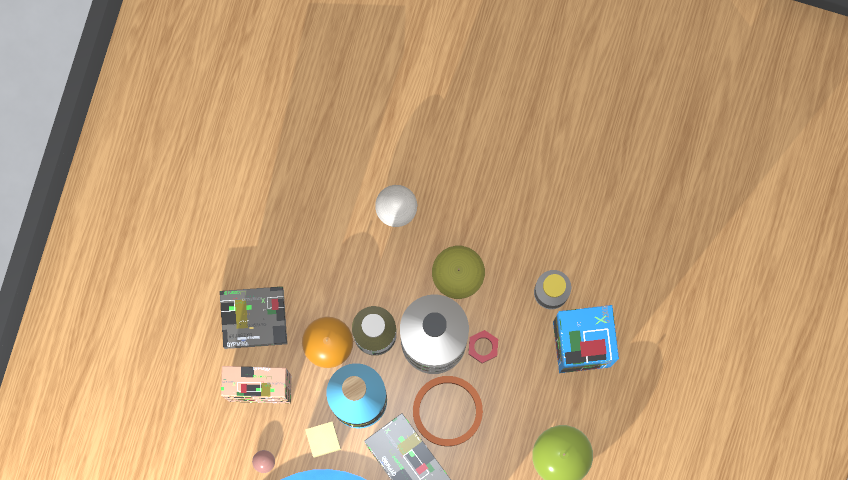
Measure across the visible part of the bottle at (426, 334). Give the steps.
Real size ≈ 8.6 cm
Endpoints: (400, 334), (468, 334)
Apparent size = 468 - 400 = 68 px
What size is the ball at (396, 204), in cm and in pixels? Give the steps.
Real size ≈ 5.5 cm
Endpoints: (396, 185), (396, 226)
Apparent size = 226 - 185 = 41 px
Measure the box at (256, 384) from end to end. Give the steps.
Real size ≈ 8.9 cm
Endpoints: (221, 383), (290, 385)
Apparent size = √((290 - 221)² + (385 - 383)²) = 69 px
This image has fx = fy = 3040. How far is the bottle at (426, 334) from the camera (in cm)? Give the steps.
Depth = focal length · real size / apparent size = 3040 · 8.6 / 68 = 384.5 cm
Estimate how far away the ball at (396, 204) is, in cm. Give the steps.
Depth = focal length · real size / apparent size = 3040 · 5.5 / 41 = 407.8 cm
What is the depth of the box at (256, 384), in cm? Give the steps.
Depth = focal length · real size / apparent size = 3040 · 8.9 / 69 = 392.1 cm
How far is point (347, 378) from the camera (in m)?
3.786
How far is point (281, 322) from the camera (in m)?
4.066
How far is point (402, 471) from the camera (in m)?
3.859
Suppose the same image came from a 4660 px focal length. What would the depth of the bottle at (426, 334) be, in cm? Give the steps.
Depth = focal length · real size / apparent size = 4660 · 8.6 / 68 = 589.4 cm
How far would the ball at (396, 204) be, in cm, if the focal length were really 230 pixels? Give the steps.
Depth = focal length · real size / apparent size = 230 · 5.5 / 41 = 30.9 cm
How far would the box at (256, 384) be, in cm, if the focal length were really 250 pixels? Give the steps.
Depth = focal length · real size / apparent size = 250 · 8.9 / 69 = 32.2 cm
